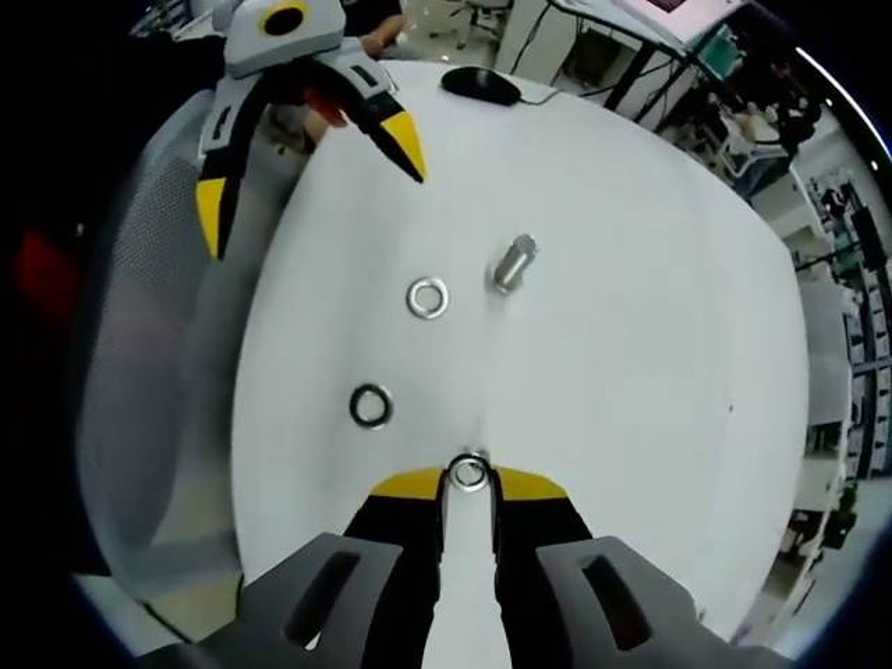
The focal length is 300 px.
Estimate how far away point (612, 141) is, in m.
0.32
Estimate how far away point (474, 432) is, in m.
0.23
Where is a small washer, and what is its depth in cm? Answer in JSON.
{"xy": [428, 282], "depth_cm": 24.2}
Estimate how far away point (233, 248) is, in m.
0.21
